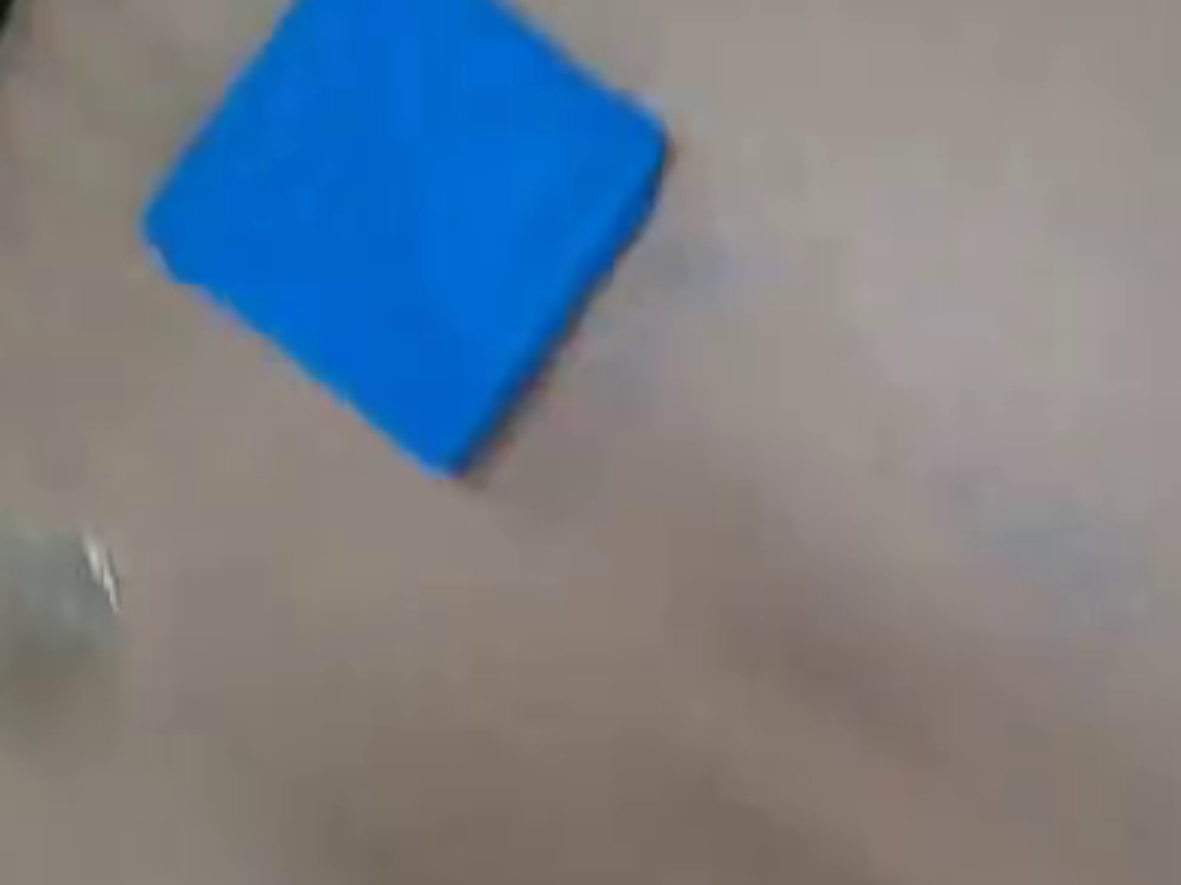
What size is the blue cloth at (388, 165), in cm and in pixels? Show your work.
Physical span ≈ 18.0 cm
Endpoints: (252, 64), (577, 306)
Span in pixels = √((577 - 252)² + (306 - 64)²) = 405 px
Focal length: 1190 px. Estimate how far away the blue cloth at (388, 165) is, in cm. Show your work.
Depth = focal length × physical span / span in pixels = 1190 × 18.0 / 405 = 52.9 cm
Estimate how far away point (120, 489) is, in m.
0.582
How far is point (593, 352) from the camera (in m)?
0.542
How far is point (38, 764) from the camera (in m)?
0.610
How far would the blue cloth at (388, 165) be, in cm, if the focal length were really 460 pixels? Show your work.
Depth = focal length × physical span / span in pixels = 460 × 18.0 / 405 = 20.4 cm
